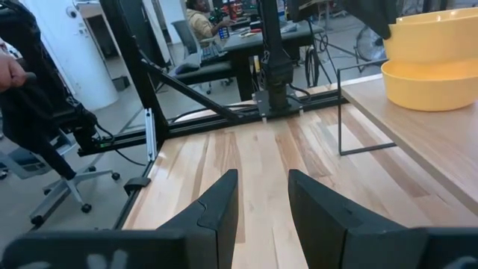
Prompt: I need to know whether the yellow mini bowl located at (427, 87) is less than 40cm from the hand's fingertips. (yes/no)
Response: yes

